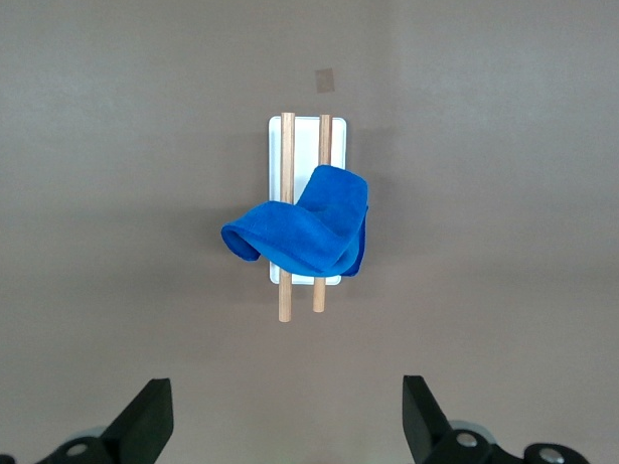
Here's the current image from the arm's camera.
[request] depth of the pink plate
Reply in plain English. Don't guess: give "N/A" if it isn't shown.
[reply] N/A
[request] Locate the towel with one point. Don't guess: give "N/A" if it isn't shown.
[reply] x=302, y=234
